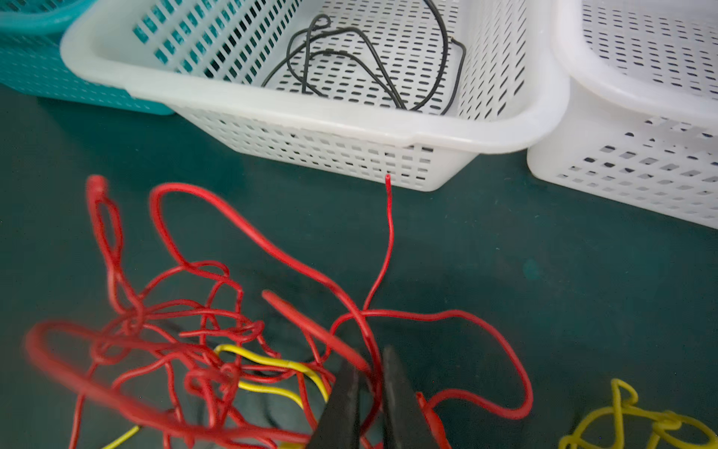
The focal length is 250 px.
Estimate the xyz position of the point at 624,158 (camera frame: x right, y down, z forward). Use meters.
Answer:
(0.143, -0.031, 0.143)

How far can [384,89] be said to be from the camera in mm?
253

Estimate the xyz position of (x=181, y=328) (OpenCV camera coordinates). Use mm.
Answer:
(-132, 72, 174)

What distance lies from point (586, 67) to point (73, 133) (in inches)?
16.56

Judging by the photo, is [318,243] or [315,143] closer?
[315,143]

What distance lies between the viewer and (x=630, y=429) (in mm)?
142

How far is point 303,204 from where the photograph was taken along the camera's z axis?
0.691ft

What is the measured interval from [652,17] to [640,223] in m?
0.262

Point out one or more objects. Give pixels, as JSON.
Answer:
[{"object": "red strand", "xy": [375, 388]}]

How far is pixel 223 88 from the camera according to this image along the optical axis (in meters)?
0.119

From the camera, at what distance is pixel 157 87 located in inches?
4.74

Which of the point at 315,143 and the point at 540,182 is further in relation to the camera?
the point at 540,182

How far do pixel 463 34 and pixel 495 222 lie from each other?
0.691 ft

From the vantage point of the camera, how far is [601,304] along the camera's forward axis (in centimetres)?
16.9

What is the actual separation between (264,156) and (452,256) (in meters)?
0.173

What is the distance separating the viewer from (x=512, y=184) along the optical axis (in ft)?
0.690

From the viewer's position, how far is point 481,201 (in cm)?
20.5

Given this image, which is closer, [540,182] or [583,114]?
[583,114]
